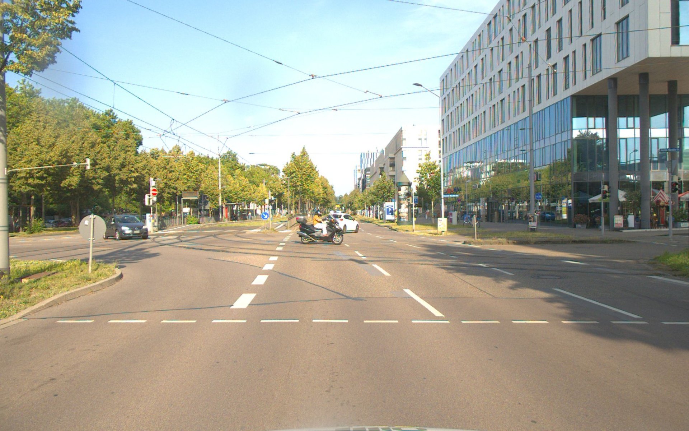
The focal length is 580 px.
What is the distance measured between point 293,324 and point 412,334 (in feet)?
5.39

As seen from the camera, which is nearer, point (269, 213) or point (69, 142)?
point (269, 213)

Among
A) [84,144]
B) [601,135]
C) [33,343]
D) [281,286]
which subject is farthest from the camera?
[84,144]

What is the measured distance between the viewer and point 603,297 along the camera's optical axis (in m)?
10.3

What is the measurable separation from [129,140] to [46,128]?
20129 millimetres

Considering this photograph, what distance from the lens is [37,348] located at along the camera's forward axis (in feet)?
21.4

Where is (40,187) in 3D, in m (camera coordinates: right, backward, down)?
(-29.04, -54.33, -2.17)

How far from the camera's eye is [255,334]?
7.08 m

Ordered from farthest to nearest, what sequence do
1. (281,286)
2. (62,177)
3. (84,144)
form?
(84,144)
(62,177)
(281,286)

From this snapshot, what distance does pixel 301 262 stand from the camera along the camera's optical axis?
16.9 metres

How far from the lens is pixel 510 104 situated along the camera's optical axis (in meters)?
65.6

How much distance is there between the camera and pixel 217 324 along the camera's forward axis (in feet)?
25.8

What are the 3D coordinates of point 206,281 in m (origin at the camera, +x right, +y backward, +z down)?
(-3.09, -12.50, 1.43)

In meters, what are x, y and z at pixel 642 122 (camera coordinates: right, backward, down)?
(20.78, -41.19, -6.06)

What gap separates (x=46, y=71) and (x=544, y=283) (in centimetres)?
1006

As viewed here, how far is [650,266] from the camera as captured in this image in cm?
1566

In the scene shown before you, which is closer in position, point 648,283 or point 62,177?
point 648,283

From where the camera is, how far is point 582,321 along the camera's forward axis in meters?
8.12

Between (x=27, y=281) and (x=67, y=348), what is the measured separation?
6.75 metres

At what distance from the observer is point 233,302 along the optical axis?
9.67m

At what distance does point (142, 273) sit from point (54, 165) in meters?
46.0

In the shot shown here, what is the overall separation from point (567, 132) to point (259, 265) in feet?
132

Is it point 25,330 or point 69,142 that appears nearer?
point 25,330
